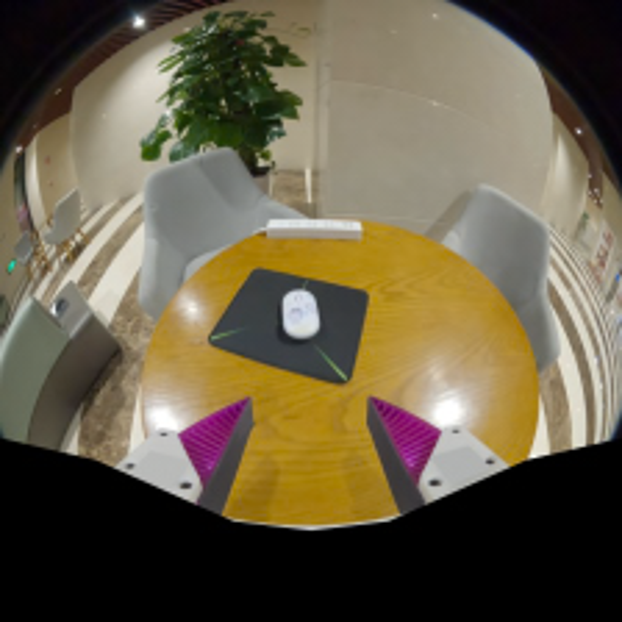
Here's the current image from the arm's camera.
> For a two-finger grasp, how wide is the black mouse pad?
0.24 meters
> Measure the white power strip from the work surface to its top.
0.03 meters
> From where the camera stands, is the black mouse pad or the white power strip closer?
The black mouse pad
